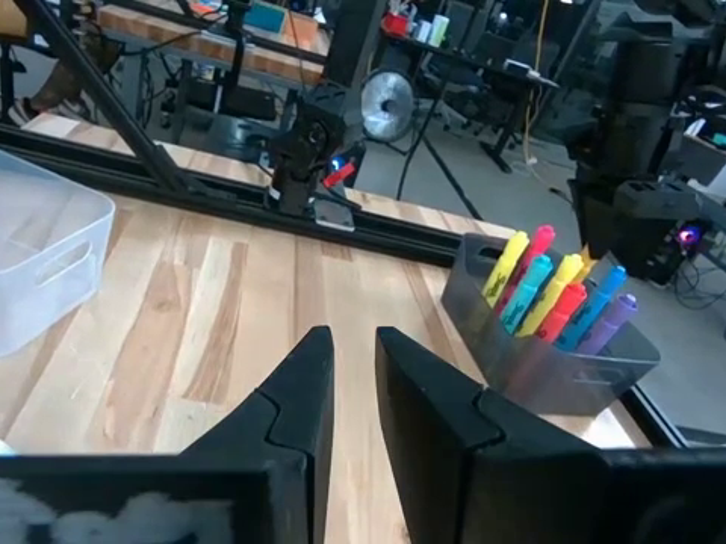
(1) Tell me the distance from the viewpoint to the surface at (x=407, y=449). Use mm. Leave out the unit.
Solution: 85
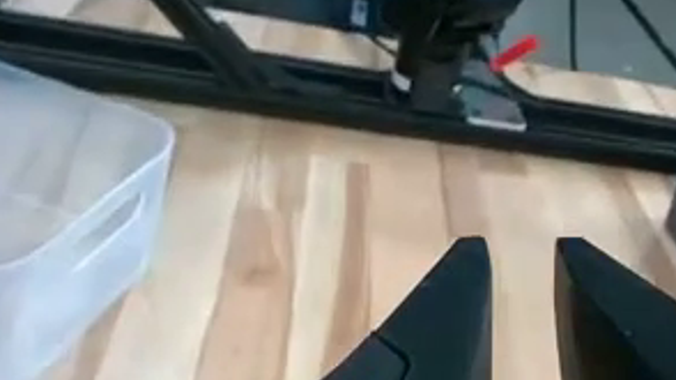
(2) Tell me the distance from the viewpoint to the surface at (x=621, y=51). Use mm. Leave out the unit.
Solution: 3118
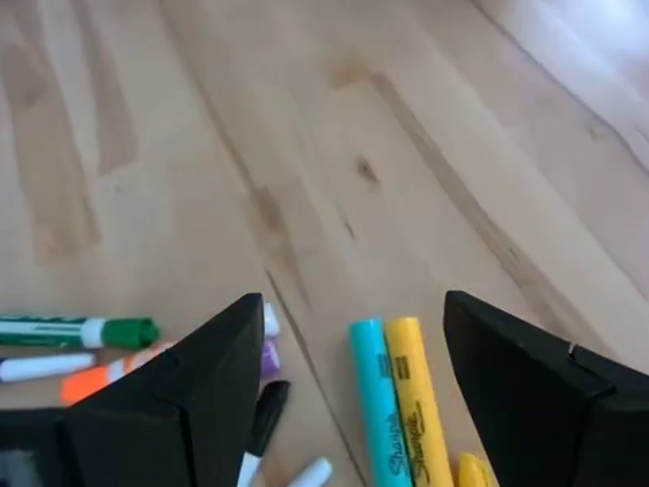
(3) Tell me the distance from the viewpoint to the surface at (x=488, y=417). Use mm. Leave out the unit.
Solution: 86
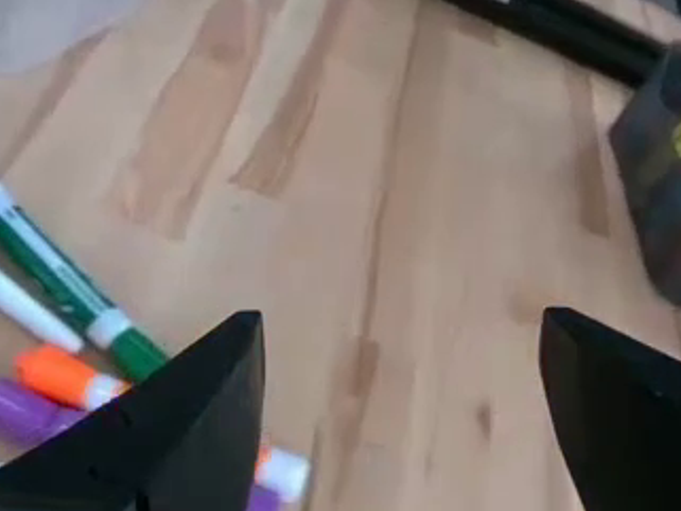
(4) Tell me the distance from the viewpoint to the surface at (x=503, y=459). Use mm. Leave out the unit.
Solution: 340
